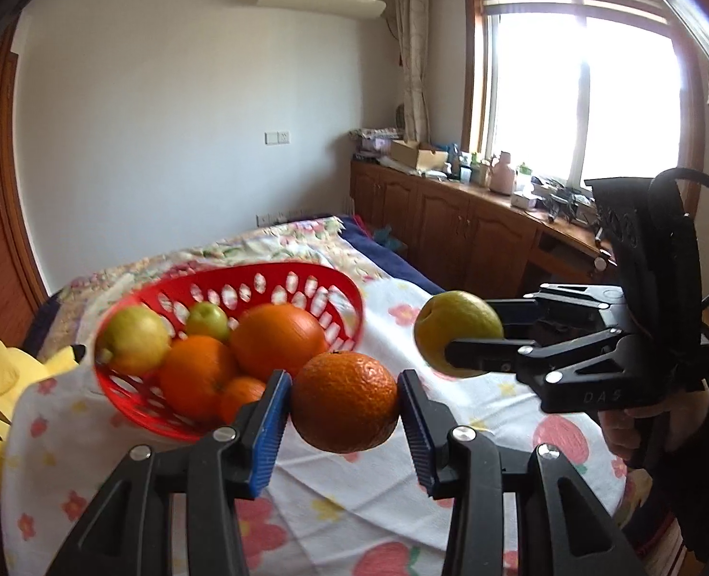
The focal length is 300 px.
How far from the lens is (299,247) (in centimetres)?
122.4

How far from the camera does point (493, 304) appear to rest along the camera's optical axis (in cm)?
20.2

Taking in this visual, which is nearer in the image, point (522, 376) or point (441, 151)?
point (522, 376)

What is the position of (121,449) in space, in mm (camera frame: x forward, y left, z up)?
(186, 229, -155)

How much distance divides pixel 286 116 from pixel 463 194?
129.3cm

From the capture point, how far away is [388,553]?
5.87 inches

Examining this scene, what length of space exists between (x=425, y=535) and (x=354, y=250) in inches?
44.01

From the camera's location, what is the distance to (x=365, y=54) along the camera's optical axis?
5.689ft

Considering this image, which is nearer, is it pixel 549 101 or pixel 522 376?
pixel 522 376

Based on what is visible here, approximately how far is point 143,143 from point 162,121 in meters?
0.181

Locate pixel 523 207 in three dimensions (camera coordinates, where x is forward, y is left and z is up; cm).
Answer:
(117.6, -79.1, 38.3)

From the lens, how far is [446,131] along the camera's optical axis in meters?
1.754

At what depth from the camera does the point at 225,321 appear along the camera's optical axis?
0.287 meters

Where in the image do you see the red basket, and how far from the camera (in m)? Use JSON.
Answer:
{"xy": [343, 291], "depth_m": 0.276}

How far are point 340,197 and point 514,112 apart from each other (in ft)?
4.829

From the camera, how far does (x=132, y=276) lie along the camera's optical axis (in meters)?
0.962

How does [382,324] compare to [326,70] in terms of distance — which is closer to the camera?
[382,324]

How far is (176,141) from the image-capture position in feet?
4.756
